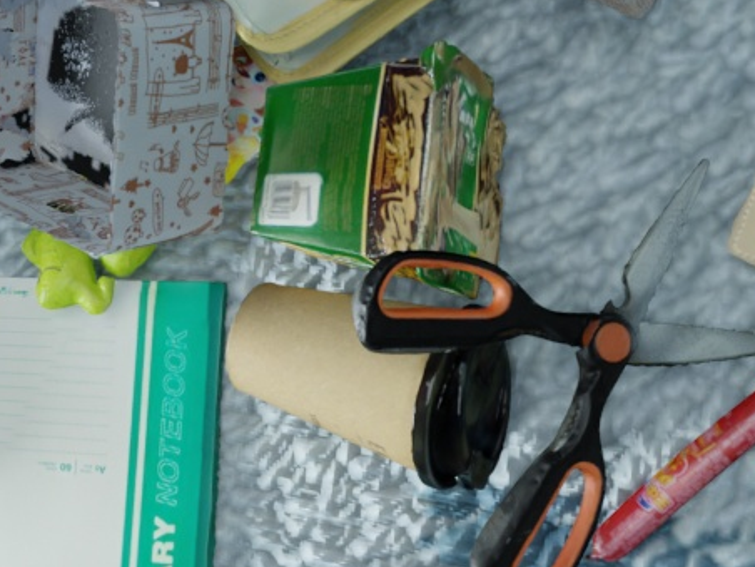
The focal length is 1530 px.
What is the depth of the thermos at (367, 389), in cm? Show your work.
Edge pixels: (227, 339), (507, 431)
True size across the view ≈ 15.1 cm
Apparent size = √((507 - 227)² + (431 - 339)²) = 295 px
Distance = focal length · true size / apparent size = 1530 · 15.1 / 295 = 78.3 cm
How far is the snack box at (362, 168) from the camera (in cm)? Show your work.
Edge pixels: (258, 155), (502, 154)
True size across the view ≈ 12.6 cm
Apparent size = √((502 - 258)² + (155 - 154)²) = 244 px
Distance = focal length · true size / apparent size = 1530 · 12.6 / 244 = 79.0 cm
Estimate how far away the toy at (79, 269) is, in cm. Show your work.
Edge pixels: (22, 242), (148, 259)
True size across the view ≈ 7.3 cm
Apparent size = √((148 - 22)² + (259 - 242)²) = 127 px
Distance = focal length · true size / apparent size = 1530 · 7.3 / 127 = 87.9 cm
